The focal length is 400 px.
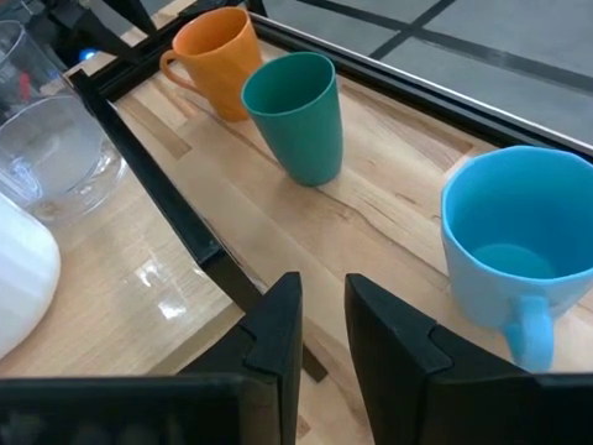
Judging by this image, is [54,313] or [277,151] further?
[277,151]

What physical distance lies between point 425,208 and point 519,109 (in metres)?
1.371

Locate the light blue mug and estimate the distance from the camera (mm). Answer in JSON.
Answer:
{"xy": [531, 249], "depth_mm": 278}

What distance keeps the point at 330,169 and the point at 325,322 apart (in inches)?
5.53

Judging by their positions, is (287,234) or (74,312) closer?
(74,312)

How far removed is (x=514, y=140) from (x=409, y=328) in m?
0.324

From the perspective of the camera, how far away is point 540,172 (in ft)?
0.766

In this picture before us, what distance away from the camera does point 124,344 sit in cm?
17.2

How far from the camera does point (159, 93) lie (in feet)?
1.848

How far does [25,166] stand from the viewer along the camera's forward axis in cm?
19.1

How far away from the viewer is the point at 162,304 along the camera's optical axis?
178 millimetres

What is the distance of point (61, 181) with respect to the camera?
0.691 feet

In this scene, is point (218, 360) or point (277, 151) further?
point (277, 151)

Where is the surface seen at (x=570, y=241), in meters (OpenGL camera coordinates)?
(0.166, -0.012, -0.244)

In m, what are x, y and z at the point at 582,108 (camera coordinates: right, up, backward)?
(0.983, 0.393, -1.376)

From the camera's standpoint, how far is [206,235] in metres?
0.150

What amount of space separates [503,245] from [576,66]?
1617 mm

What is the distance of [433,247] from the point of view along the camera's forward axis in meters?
0.317
